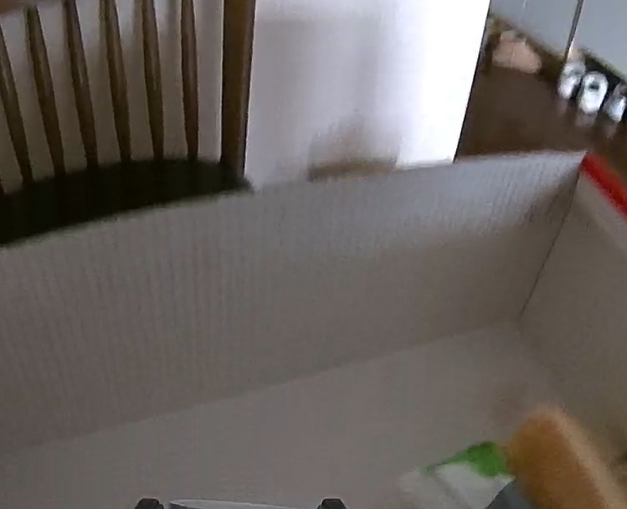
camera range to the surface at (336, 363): 0.284 metres
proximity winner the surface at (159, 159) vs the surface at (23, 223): The surface at (23, 223)
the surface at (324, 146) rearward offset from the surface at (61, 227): 0.334 metres
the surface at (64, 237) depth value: 0.182 metres
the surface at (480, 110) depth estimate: 2.146 metres
